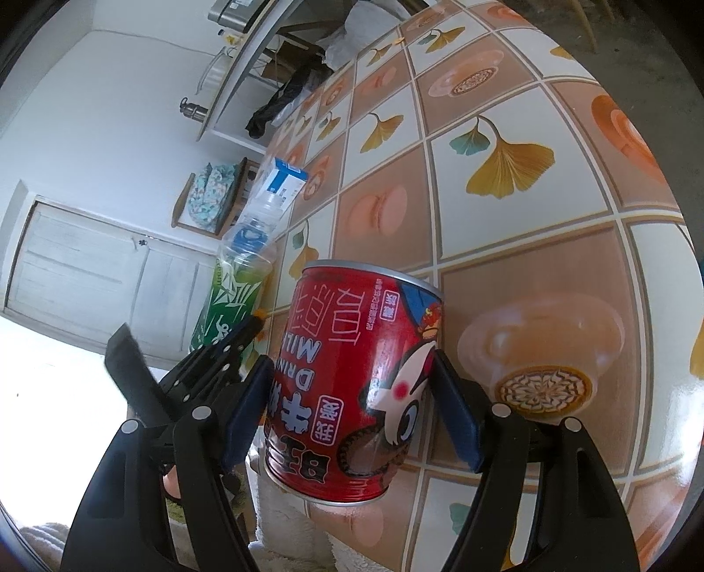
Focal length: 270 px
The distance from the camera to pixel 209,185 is 1.4 m.
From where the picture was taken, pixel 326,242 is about 0.2 m away.
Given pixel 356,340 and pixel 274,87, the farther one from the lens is pixel 274,87.
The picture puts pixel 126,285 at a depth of 1.4 m.
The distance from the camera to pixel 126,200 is 1.3 m.
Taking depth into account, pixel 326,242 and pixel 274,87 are 1.8 m apart.
